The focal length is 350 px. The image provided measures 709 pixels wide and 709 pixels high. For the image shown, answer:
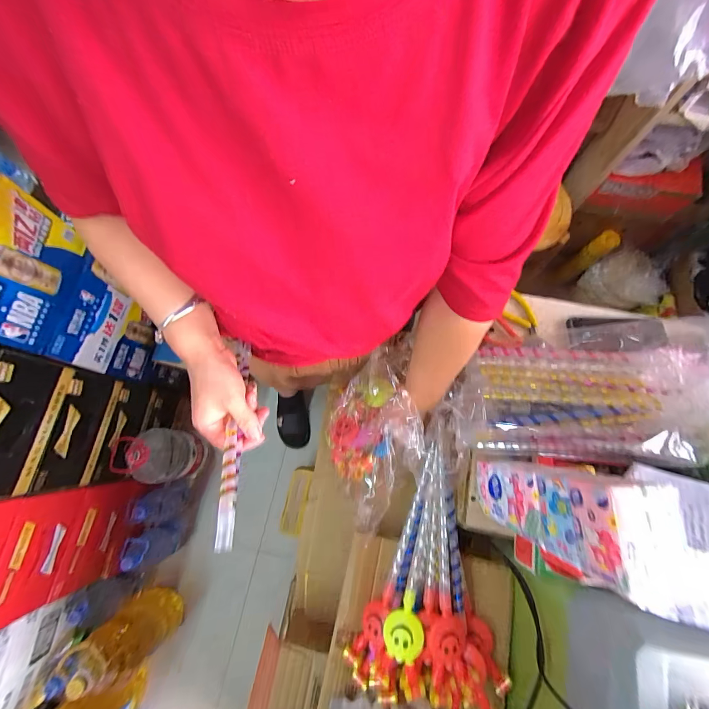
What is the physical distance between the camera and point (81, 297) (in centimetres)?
77.4

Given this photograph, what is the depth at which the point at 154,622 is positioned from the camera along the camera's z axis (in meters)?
1.03

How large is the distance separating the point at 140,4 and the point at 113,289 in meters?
0.87

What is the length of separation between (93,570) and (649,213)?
6.250ft

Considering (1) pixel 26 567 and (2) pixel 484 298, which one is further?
(1) pixel 26 567

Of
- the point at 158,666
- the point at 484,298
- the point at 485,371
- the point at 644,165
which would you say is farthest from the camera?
the point at 158,666

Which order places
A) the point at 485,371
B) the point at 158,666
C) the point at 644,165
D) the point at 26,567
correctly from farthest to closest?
the point at 158,666 → the point at 644,165 → the point at 26,567 → the point at 485,371

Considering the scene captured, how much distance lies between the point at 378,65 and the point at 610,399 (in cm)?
48.2

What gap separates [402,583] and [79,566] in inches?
36.24

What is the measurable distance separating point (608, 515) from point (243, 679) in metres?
1.40

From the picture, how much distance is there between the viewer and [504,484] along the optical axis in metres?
0.42

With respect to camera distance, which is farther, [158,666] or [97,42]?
[158,666]

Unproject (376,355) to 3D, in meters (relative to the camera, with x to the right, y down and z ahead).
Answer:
(0.031, 0.002, 0.483)

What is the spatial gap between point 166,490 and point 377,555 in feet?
2.98

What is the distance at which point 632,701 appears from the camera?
32.4 centimetres

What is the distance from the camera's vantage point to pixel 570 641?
40.8 centimetres

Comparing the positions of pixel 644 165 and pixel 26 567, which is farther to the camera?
pixel 644 165

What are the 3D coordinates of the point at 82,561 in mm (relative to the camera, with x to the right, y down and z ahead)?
(-728, 554, 924)

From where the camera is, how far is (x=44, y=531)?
31.11 inches

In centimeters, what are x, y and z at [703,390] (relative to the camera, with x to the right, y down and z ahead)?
(46.4, 4.8, 45.9)

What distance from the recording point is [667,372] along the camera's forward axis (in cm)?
45.8

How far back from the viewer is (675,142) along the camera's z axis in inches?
33.53

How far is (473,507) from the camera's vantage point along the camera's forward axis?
0.50 metres
